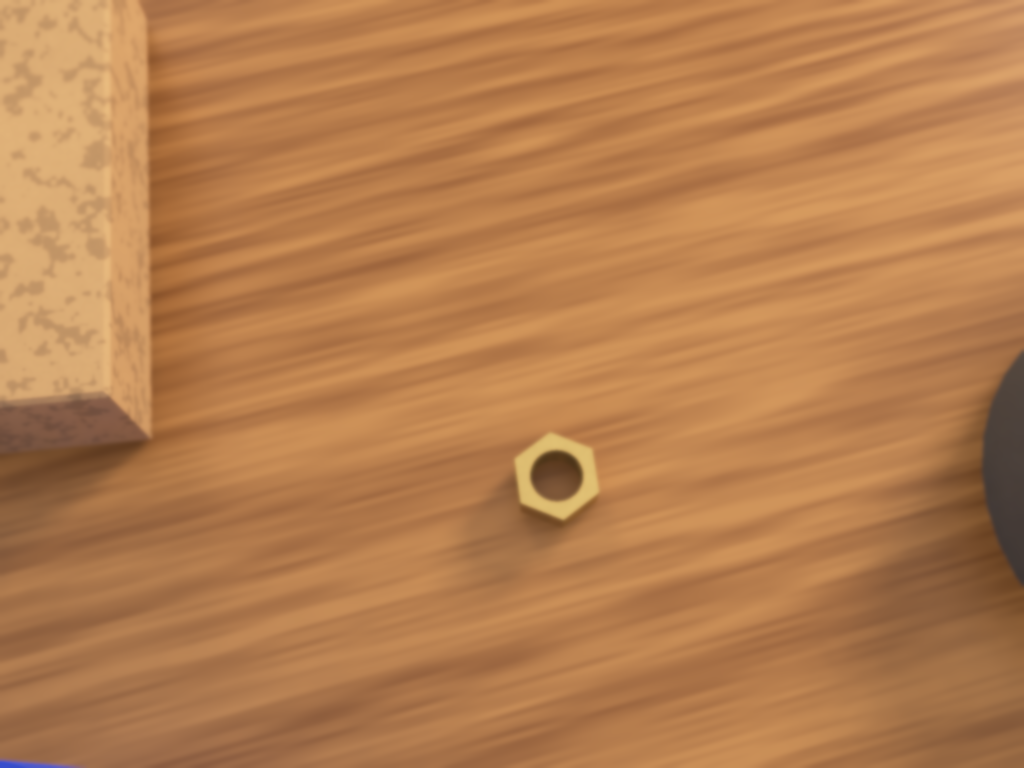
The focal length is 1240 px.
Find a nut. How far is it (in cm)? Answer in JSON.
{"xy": [565, 454], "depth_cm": 20.4}
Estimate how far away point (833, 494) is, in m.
0.208
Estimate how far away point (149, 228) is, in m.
0.223
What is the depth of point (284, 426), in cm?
21.1
